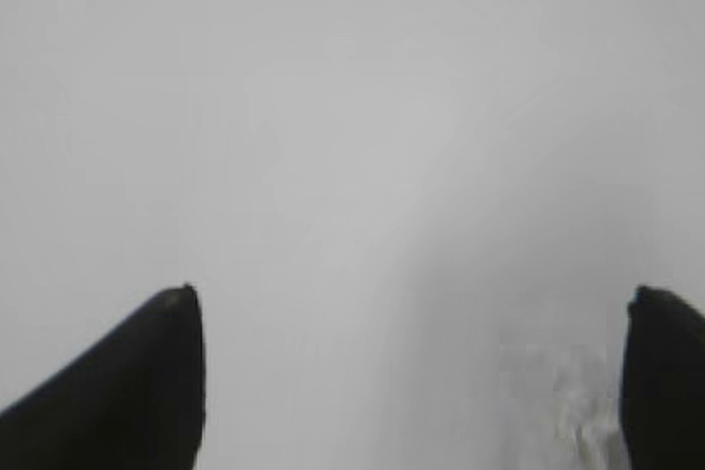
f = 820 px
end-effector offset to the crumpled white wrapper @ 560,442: 6.8 centimetres to the right, 18.2 centimetres down, 19.2 centimetres forward
